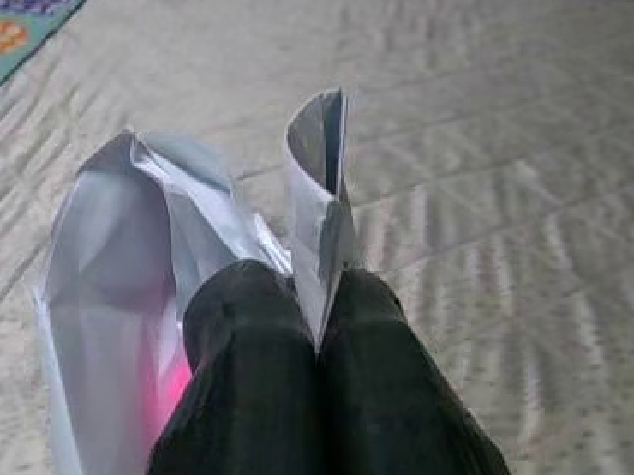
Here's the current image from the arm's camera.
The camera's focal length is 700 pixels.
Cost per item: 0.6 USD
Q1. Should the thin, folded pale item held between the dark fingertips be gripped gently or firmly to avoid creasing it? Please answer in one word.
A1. Gently

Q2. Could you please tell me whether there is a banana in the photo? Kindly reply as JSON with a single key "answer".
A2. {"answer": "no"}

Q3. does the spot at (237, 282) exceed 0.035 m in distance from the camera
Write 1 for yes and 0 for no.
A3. 1

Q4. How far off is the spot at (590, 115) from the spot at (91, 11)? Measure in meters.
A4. 0.689 m

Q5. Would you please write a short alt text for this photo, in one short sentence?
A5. Two dark gripper fingers hold a folded, pale paper-like item above a wrinkled light-coloured fabric surface.

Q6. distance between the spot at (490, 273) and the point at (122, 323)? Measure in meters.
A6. 0.548 m

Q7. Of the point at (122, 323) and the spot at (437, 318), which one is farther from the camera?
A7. the spot at (437, 318)

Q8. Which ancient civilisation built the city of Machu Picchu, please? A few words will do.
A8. The Inca civilisation

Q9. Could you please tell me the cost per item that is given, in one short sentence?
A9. The cost per item is 0.6 USD.

